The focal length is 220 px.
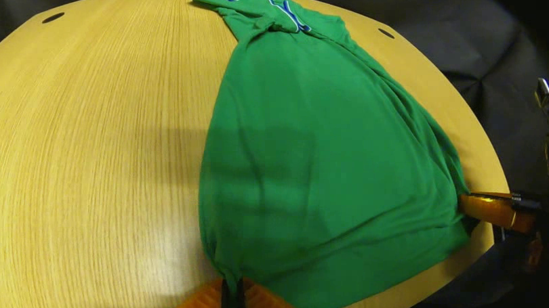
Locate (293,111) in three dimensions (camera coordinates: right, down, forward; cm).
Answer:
(2.2, -5.2, 22.9)

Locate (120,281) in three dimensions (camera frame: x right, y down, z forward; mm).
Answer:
(-102, 101, 97)

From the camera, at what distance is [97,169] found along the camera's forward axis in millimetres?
131

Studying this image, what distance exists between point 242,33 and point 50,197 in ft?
1.171

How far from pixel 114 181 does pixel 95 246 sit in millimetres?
61

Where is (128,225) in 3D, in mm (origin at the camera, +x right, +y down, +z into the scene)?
(-103, 57, 121)

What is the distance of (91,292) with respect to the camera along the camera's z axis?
8.1 centimetres

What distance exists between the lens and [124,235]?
116 mm

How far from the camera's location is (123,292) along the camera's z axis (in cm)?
9.4

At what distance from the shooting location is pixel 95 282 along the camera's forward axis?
0.287 feet

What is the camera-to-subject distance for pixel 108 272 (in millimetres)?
97

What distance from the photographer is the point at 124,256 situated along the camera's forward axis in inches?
4.27

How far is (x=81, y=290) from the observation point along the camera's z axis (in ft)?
0.255

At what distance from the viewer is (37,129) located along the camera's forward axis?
0.117 meters
